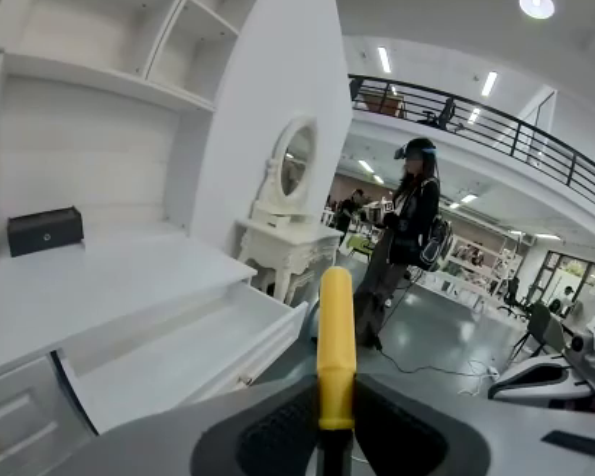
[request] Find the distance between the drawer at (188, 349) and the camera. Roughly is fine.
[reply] around 49 centimeters
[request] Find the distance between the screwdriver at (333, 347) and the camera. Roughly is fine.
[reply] around 11 centimeters
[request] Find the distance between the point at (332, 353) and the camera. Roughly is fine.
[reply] around 10 centimeters
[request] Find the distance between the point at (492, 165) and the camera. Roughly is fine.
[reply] around 274 centimeters
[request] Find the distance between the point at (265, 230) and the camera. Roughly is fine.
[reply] around 136 centimeters
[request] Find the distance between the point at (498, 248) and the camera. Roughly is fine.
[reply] around 413 centimeters
